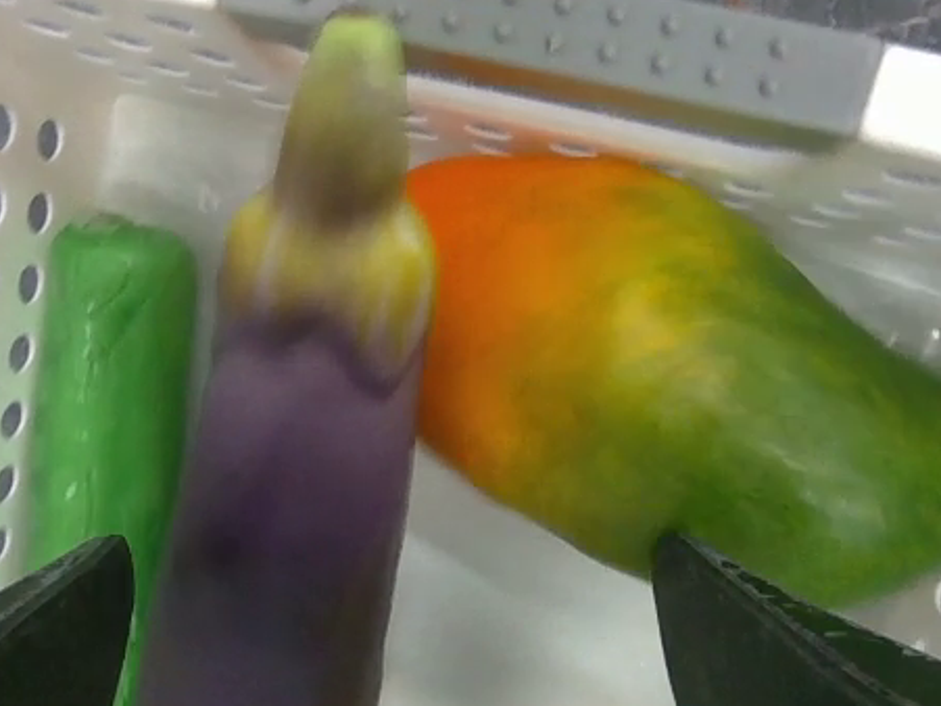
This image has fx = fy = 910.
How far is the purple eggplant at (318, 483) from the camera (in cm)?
13.3
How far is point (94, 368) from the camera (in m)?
0.184
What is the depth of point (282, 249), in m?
0.113
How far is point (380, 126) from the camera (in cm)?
10.6
